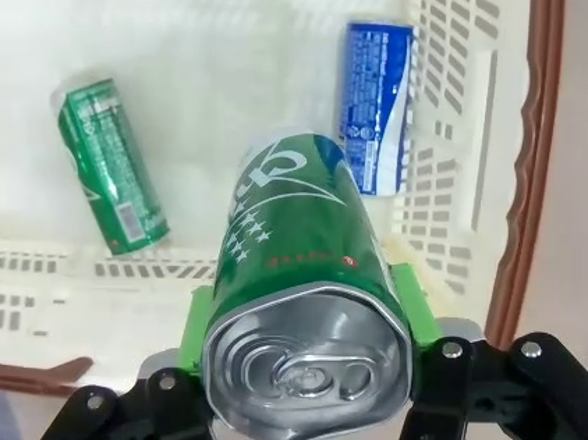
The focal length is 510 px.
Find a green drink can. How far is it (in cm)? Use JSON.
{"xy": [308, 340], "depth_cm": 10.2}
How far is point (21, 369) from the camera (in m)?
0.223
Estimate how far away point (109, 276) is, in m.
0.353
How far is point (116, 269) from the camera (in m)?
0.368
